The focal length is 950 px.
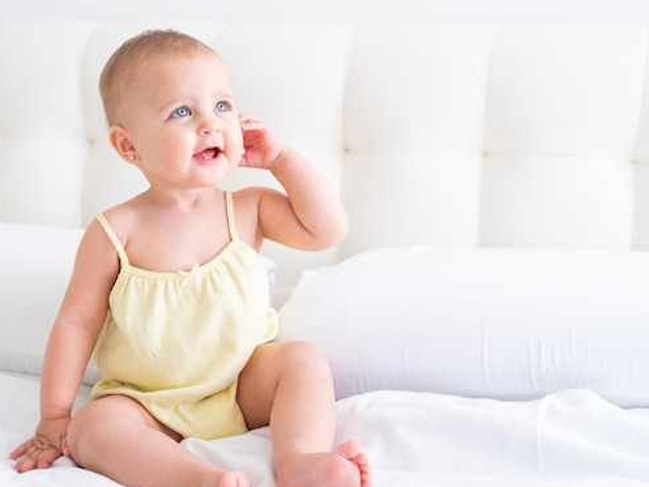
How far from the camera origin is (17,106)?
1.84m

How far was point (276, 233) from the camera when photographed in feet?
4.43

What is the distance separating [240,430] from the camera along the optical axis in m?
1.25

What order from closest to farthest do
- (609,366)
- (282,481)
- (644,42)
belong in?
(282,481) → (609,366) → (644,42)

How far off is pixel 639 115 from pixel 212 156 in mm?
783

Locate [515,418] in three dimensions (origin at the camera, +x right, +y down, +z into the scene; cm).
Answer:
(22, 20, 112)

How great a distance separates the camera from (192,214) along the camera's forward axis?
1302mm

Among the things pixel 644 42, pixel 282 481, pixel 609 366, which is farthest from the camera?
pixel 644 42

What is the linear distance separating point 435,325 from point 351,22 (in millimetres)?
814

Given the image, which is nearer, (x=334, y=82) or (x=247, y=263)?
(x=247, y=263)

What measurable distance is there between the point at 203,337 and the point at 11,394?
344mm

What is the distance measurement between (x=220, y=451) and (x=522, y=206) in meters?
0.75

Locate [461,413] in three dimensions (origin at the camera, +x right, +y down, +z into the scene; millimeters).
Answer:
(163, 202, 1136)

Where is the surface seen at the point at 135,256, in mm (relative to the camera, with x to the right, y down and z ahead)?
(-256, 18, 1274)

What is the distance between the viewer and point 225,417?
1.25 metres

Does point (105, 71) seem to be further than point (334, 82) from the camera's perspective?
No

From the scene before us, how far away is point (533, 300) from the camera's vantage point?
1.30m

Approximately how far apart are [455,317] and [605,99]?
1.74 feet

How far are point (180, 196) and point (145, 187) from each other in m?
0.47

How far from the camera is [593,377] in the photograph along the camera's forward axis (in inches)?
49.4

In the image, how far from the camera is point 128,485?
42.9 inches

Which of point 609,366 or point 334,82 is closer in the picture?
point 609,366

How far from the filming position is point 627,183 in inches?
63.9
